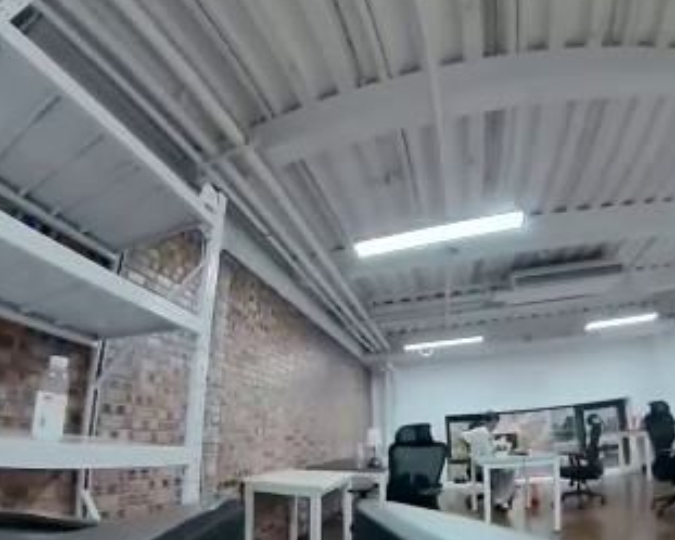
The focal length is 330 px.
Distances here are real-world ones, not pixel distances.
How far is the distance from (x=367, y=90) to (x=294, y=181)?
2.992 feet

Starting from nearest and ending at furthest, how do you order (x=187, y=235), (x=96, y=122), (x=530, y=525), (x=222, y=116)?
1. (x=96, y=122)
2. (x=222, y=116)
3. (x=187, y=235)
4. (x=530, y=525)

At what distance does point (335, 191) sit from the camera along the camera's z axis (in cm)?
260.6

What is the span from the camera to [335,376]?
380.7cm

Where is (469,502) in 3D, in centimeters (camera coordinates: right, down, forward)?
(173.0, 280.0, 330.4)

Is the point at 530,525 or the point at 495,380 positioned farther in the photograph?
the point at 495,380

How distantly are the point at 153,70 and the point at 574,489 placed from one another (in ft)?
18.191

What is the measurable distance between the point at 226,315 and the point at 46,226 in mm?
1225

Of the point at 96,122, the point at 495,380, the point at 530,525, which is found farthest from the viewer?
the point at 495,380

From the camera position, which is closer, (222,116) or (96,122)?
(96,122)

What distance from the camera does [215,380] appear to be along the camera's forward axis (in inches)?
70.92

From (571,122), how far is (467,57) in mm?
903

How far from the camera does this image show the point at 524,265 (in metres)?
3.572

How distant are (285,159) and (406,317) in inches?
116.71

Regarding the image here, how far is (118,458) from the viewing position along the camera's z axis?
22.72 inches

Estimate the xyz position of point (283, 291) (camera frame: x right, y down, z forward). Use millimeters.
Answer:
(-482, 187, 2884)

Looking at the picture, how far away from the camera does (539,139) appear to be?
210.5 centimetres

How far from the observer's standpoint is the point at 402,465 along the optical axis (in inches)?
81.90

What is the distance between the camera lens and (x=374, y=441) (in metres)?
2.774

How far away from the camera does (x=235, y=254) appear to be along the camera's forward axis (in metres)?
2.280

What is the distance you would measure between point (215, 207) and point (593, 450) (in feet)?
13.987

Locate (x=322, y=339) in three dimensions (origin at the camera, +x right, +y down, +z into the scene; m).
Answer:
(-0.167, 0.778, 3.614)

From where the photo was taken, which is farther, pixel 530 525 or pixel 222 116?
pixel 530 525
